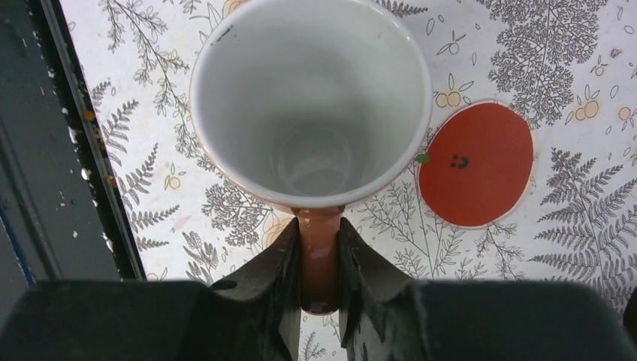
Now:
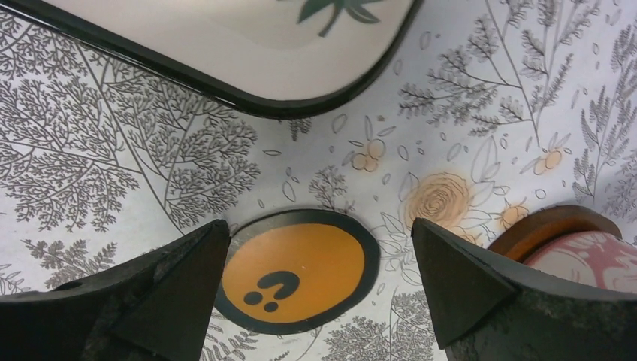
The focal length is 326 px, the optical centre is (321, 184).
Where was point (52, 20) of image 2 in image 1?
out of view
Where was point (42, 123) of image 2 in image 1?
out of view
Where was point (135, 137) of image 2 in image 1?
out of view
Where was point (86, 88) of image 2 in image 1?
out of view
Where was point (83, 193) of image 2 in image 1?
out of view
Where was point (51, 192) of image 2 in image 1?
out of view
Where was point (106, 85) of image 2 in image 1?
out of view
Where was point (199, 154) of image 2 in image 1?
out of view
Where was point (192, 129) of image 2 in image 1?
out of view
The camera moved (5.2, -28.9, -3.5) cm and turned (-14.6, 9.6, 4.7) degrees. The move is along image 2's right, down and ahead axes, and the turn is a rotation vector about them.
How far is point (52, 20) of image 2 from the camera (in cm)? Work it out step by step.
Same point in image 1: out of view, so can't triangulate
Estimated depth ≈ 9.9 cm
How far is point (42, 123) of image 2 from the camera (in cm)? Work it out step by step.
Same point in image 1: out of view, so can't triangulate
Estimated depth ≈ 11.7 cm
